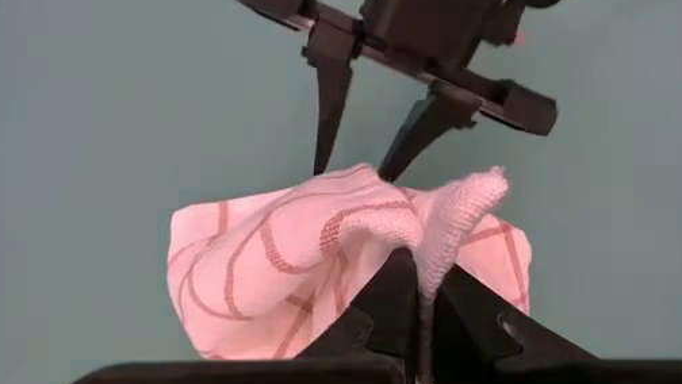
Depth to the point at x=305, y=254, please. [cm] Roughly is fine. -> 13 cm.
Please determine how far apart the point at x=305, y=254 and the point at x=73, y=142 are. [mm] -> 309 mm.
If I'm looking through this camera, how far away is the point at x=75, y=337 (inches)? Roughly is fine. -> 12 in.
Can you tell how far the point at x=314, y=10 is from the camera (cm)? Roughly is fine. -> 23 cm.
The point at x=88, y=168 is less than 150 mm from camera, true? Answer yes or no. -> No.
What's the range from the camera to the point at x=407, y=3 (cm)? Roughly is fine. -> 21 cm.
